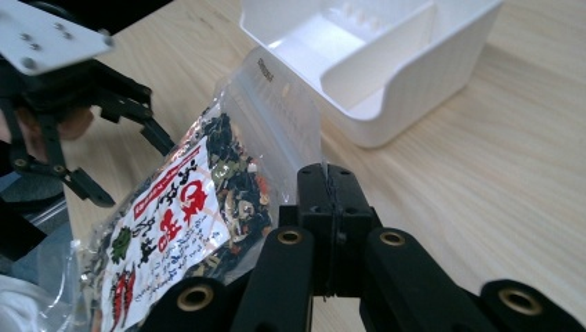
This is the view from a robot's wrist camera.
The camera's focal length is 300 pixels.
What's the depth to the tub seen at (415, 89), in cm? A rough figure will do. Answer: I'd estimate 22 centimeters.
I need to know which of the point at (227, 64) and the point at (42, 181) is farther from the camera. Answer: The farther one is the point at (42, 181).
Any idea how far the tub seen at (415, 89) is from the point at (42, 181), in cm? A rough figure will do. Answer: Approximately 169 centimeters.
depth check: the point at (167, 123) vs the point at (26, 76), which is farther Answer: The point at (167, 123) is the farther one.
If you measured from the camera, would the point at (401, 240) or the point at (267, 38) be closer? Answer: That's the point at (401, 240).
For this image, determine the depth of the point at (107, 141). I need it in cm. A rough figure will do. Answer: The point at (107, 141) sits about 36 centimeters away.
